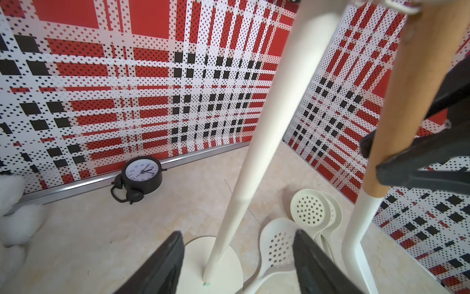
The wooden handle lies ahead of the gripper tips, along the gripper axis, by 1.8cm.
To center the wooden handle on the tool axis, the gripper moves 8.0cm to the right and 9.6cm up.
